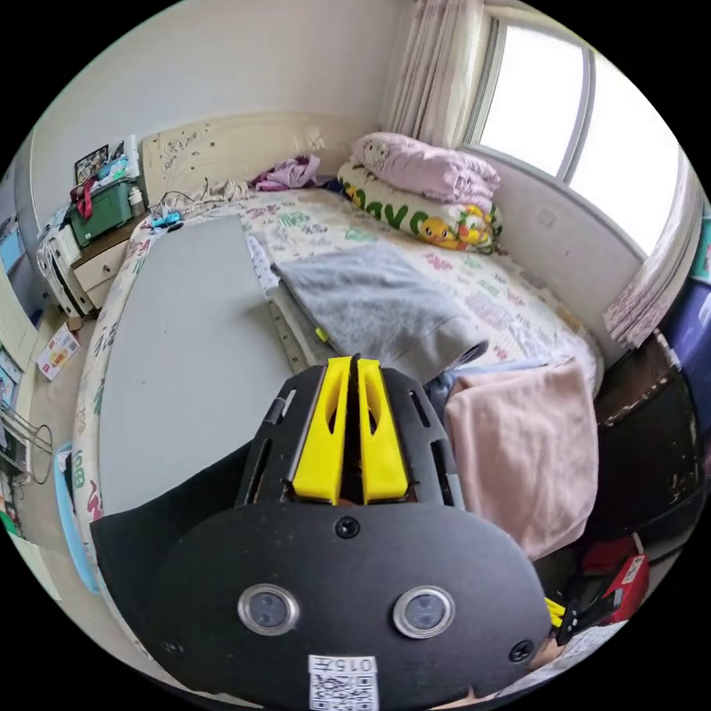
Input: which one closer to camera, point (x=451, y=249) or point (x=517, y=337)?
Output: point (x=517, y=337)
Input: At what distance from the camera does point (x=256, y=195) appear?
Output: 122.5 cm
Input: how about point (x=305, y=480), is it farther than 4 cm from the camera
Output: yes
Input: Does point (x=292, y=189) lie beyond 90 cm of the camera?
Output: yes
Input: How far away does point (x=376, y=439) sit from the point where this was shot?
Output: 7.5 cm
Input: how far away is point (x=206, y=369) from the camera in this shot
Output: 40.2 cm
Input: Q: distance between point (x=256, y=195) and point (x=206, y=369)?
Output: 148.0 cm
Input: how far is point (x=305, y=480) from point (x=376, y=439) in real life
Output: 2.8 cm
